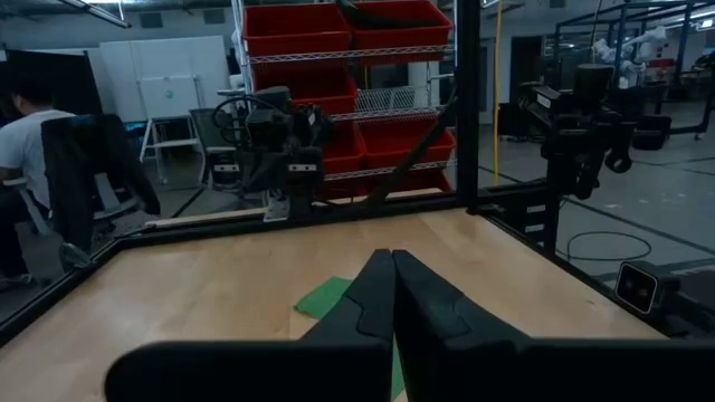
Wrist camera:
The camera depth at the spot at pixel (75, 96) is 3.86 m.
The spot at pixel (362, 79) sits 2.53 m from the camera.
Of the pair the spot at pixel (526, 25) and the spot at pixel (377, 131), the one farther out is the spot at pixel (526, 25).
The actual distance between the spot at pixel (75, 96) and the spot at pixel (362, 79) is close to 3.38 m.
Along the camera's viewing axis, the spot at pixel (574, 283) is 0.47 m out.
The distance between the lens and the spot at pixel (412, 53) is 2.05 m.
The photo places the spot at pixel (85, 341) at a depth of 0.44 m.
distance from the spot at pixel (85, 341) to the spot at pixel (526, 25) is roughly 5.68 m
